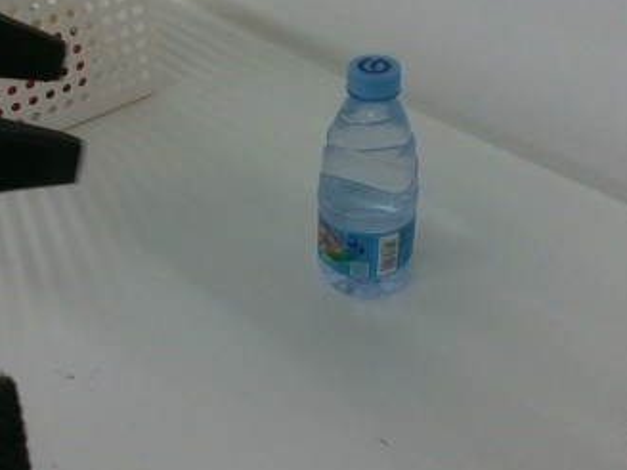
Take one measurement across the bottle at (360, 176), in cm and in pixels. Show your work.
True size ~ 6.0 cm
Edges: (320, 176), (415, 176)
Size in the image = 415 - 320 = 95 px
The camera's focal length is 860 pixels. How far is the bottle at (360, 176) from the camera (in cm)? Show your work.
Distance = focal length * true size / size in the image = 860 * 6.0 / 95 = 54.3 cm
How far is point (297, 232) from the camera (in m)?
0.65
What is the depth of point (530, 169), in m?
0.72
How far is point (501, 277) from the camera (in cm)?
61.9
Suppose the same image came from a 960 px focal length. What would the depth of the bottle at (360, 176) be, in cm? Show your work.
Distance = focal length * true size / size in the image = 960 * 6.0 / 95 = 60.6 cm
